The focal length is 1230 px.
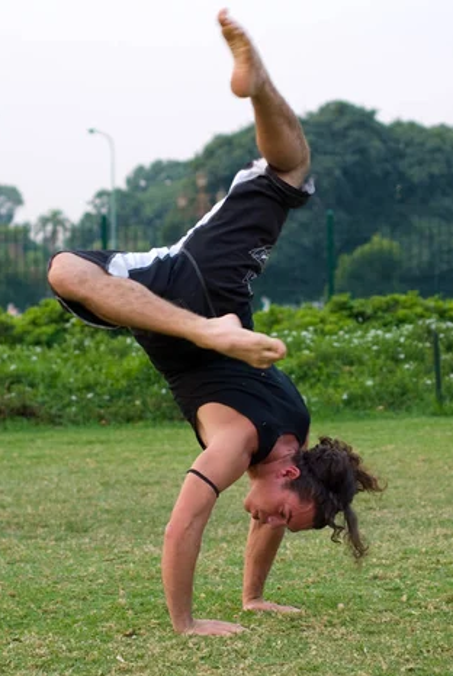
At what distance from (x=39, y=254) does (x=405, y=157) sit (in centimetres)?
2673

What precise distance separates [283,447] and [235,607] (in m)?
0.76

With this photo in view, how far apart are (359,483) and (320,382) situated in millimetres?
9201

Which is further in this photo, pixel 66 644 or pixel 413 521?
pixel 413 521

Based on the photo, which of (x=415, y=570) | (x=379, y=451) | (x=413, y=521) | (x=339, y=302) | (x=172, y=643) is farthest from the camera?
(x=339, y=302)

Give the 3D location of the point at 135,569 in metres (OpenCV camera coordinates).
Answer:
(-0.44, 1.12, 5.94)

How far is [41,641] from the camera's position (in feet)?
14.7

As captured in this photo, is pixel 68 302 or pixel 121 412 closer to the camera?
pixel 68 302

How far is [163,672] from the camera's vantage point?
4.01 m

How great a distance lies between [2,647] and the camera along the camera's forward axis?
173 inches

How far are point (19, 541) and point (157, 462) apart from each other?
3495mm

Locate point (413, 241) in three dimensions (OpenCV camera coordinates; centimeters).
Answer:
(289, -150, 1898)

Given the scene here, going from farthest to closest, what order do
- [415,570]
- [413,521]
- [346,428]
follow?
[346,428] > [413,521] > [415,570]

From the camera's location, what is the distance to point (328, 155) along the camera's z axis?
41.8m

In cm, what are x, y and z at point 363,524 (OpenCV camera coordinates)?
(81, 111, 729)

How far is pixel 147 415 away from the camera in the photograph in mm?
13550

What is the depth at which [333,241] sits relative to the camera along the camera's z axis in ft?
60.0

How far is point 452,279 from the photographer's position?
743 inches

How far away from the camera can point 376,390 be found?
14.0 metres

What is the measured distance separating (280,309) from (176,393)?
1216 centimetres

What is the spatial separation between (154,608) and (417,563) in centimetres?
150

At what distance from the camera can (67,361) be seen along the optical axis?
14686 mm

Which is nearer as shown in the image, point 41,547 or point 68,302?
point 68,302
